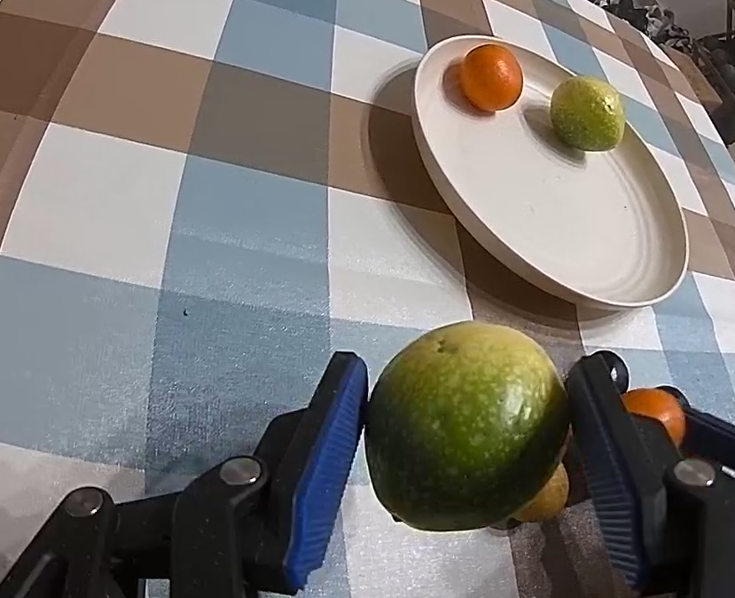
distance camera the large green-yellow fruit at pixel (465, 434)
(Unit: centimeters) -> 10.3 centimeters
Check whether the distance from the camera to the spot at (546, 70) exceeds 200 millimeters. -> Yes
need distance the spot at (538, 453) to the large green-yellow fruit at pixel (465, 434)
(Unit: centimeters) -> 1.6 centimeters
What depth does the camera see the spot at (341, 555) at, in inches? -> 6.6 inches
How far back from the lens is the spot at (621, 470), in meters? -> 0.077 meters
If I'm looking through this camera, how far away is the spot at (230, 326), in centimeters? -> 19.3 centimeters
